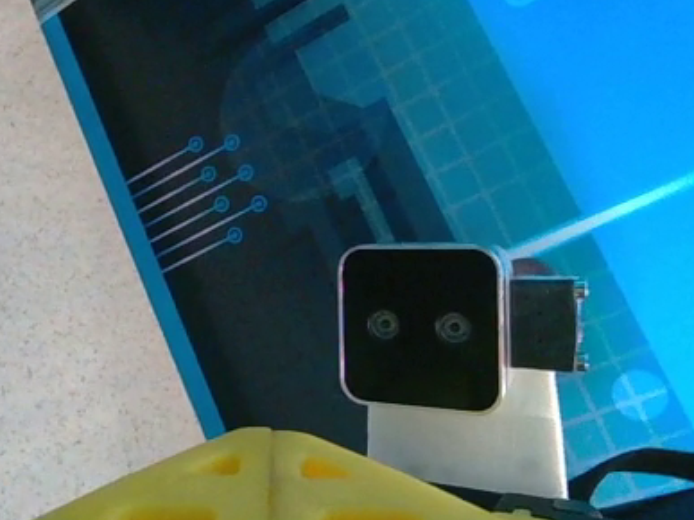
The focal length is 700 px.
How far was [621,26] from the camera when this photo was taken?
641 mm

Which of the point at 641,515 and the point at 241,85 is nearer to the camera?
the point at 641,515

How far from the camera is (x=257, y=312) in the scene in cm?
74.1

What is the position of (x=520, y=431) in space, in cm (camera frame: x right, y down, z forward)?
(4.2, 4.2, 18.0)

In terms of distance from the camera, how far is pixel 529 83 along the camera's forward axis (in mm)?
665

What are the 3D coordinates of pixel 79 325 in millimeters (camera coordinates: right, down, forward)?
(-228, 56, 579)

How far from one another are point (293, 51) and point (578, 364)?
1.989ft

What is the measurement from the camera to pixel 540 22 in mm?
659

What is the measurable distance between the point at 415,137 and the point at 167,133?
0.276m

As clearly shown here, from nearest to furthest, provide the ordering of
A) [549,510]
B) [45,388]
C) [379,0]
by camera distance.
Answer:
[549,510]
[45,388]
[379,0]

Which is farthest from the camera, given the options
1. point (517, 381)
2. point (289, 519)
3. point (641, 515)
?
point (641, 515)

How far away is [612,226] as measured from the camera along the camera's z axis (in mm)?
652

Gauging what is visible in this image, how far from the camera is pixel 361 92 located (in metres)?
0.705

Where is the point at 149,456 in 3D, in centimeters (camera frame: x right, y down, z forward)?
(-16.9, 16.8, 59.3)

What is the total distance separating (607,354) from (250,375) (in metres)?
0.346

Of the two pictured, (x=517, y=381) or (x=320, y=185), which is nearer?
(x=517, y=381)

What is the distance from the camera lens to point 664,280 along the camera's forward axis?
64.3 centimetres

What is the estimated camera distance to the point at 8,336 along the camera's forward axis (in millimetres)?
495

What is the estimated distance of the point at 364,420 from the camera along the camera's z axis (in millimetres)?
715

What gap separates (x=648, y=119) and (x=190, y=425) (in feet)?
1.653

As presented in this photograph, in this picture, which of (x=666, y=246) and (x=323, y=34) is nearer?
(x=666, y=246)

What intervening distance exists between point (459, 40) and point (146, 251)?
39.5 cm

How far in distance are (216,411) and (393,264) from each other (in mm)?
600
